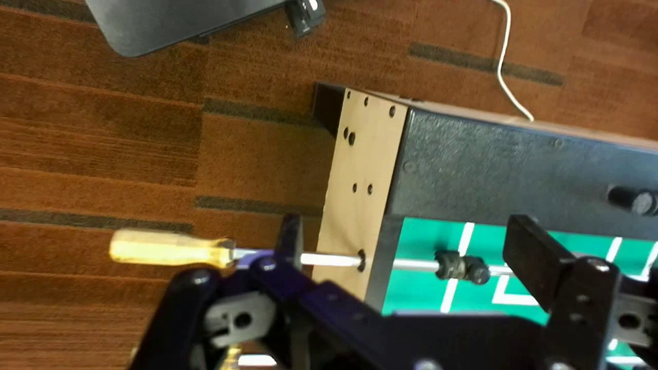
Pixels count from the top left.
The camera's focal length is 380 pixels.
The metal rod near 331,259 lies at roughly 46.3 centimetres from the camera.
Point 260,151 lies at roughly 123.8 centimetres from the camera.
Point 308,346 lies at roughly 9.9 centimetres from the camera.
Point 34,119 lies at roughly 108.3 centimetres from the camera.
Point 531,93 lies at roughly 136.1 centimetres from the camera.
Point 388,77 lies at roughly 124.6 centimetres from the camera.
